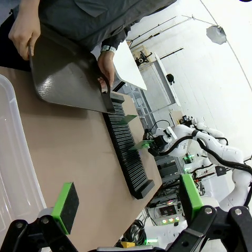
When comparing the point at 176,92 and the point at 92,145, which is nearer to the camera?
the point at 92,145

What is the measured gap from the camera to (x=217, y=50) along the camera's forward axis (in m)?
3.084

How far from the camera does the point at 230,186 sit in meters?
2.849

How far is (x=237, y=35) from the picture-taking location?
2904 mm

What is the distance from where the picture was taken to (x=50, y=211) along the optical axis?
10.9 centimetres

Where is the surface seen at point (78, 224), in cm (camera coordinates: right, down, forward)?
(-12.7, 26.4, 45.3)

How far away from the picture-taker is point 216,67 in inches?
122.90

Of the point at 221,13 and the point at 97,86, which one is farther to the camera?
the point at 221,13

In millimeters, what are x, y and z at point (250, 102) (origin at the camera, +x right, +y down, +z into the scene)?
(2243, -437, 2916)

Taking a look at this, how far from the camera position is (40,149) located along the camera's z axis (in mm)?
448

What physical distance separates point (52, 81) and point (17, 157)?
0.914 feet

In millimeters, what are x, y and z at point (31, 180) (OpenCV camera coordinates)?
(-165, 95, 297)

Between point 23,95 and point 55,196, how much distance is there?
10.96 inches

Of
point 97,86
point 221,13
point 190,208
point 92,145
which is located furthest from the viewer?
point 221,13

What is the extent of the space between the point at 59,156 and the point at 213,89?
3292mm

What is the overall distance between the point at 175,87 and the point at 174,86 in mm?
36

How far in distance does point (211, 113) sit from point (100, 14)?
3122 mm

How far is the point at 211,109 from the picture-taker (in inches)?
126.11

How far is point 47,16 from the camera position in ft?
1.646

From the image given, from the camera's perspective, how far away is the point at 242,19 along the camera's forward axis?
9.260 feet

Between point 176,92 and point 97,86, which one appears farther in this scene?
point 176,92

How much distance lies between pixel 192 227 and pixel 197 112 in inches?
136.75

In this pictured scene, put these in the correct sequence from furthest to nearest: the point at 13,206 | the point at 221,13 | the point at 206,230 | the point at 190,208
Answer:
1. the point at 221,13
2. the point at 13,206
3. the point at 190,208
4. the point at 206,230
